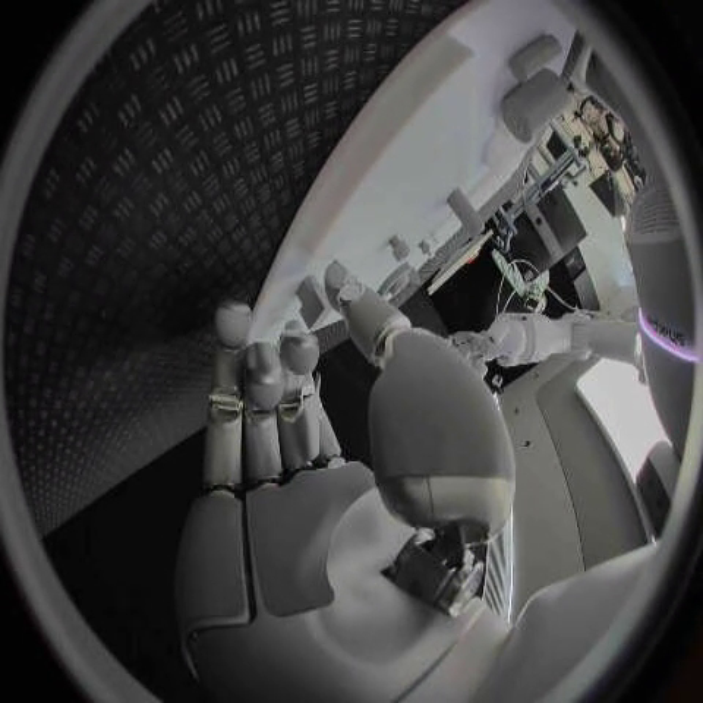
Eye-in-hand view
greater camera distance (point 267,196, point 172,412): Point 172,412.
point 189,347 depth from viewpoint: 4.0 in.
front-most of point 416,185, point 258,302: Point 416,185.
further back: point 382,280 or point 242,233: Point 382,280.
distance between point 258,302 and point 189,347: 2.0 in.
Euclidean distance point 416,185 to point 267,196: 3.3 in.
